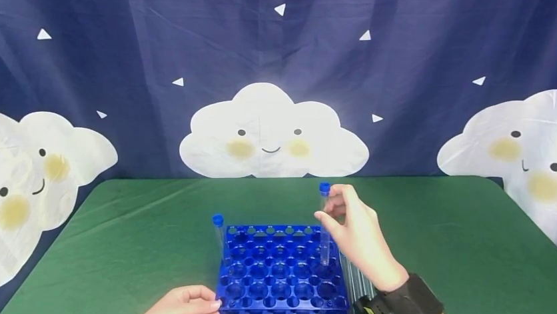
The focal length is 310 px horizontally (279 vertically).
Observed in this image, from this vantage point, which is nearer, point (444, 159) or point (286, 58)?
point (286, 58)

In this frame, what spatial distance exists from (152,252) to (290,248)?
0.275m

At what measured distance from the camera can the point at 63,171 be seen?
698mm

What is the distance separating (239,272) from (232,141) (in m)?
0.330

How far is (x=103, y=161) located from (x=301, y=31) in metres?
0.613

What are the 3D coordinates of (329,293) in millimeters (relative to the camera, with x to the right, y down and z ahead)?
(80, 238, 513)

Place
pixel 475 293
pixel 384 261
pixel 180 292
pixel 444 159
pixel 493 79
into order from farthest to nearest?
pixel 444 159
pixel 493 79
pixel 475 293
pixel 180 292
pixel 384 261

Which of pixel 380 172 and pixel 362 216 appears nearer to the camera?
pixel 362 216

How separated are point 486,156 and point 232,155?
0.617m

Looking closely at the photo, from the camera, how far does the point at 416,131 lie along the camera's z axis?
2.391 feet

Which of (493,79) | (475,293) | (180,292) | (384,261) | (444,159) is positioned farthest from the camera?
(444,159)

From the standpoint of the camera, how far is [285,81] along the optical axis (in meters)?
0.649

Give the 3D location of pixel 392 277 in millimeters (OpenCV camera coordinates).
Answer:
(137, 160, 390)

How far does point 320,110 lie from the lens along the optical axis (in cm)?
69.9

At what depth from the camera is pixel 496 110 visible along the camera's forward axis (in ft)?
2.280

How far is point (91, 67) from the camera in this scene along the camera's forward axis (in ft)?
2.056

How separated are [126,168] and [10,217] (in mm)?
286

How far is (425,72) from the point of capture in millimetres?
638

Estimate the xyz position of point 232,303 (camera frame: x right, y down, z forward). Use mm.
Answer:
(-71, 250, 494)

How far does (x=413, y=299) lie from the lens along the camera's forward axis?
36.7 cm

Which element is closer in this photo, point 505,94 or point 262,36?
point 262,36

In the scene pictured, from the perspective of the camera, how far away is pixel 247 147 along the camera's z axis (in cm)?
75.7

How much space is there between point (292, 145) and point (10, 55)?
0.600 m
